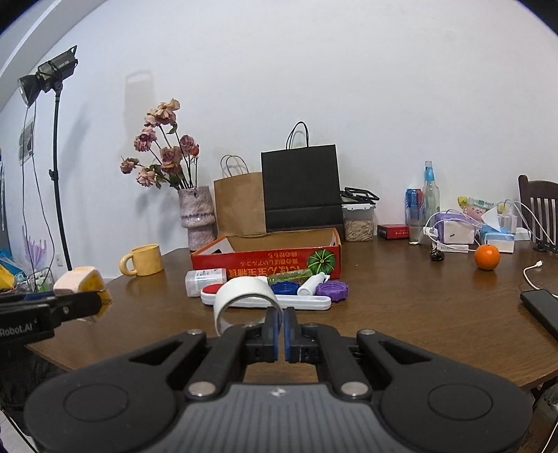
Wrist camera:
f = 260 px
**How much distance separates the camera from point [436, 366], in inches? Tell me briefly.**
The camera is separated from point [436, 366] by 2.3 in.

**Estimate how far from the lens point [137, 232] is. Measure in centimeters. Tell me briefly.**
Looking through the camera, point [137, 232] is about 113.2 cm away.

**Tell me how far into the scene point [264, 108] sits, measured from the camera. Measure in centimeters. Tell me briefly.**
Seen from the camera, point [264, 108] lies at a depth of 87.9 cm.

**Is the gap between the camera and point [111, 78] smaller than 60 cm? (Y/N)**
N

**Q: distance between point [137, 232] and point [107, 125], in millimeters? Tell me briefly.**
From point [137, 232] to point [107, 125] it is 622 mm.

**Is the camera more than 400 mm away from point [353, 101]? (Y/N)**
Y

